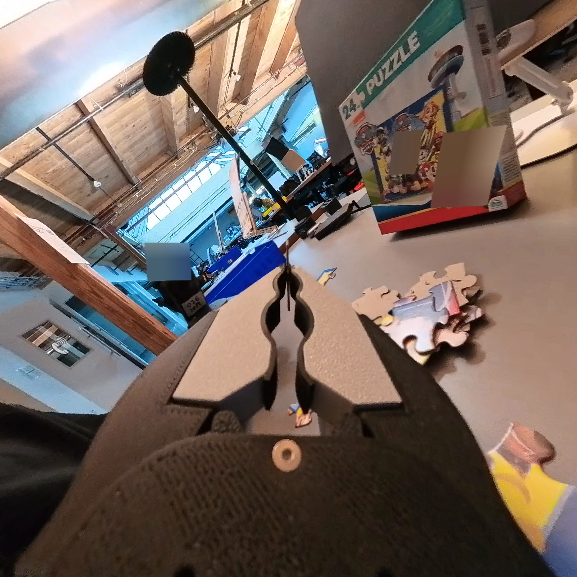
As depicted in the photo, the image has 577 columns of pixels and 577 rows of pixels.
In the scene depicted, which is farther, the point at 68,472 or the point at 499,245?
the point at 68,472

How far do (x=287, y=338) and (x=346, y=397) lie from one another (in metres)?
0.356

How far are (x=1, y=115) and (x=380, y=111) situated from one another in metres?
2.677

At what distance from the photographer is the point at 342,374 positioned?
7.1 centimetres

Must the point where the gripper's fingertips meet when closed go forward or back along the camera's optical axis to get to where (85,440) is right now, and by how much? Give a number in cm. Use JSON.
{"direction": "forward", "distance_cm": 17.9}

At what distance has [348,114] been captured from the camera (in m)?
0.364

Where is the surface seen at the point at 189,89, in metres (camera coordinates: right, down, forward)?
(-0.641, -1.293, 1.572)

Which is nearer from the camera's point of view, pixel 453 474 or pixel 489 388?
pixel 453 474

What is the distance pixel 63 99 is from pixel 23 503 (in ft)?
8.742

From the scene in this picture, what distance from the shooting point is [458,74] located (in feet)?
0.777

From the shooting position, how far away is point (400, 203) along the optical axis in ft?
1.180

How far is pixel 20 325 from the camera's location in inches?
146.28

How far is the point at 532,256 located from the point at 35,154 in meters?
4.428

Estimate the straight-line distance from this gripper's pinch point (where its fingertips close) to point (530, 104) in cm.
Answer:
58.0

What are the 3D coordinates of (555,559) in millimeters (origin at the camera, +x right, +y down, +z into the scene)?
(110, 112, 100)

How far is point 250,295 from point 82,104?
14.748ft

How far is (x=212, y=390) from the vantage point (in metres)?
0.067

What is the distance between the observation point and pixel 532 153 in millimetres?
309

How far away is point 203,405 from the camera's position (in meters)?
0.064

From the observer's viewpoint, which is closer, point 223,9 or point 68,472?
point 68,472

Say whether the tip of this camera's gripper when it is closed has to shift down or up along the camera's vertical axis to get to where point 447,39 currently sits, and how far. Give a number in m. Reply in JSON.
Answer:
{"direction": "up", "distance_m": 0.225}

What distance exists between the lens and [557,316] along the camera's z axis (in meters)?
0.163

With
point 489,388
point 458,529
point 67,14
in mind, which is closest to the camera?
point 458,529

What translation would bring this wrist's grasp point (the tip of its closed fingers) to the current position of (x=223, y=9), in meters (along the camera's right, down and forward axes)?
(-0.953, -4.071, 3.392)

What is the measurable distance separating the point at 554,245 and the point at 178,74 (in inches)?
82.51

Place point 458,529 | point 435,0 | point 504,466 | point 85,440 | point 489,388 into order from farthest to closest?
1. point 85,440
2. point 435,0
3. point 489,388
4. point 504,466
5. point 458,529

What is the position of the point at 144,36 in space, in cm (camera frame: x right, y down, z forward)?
(-116.4, -204.0, 196.0)
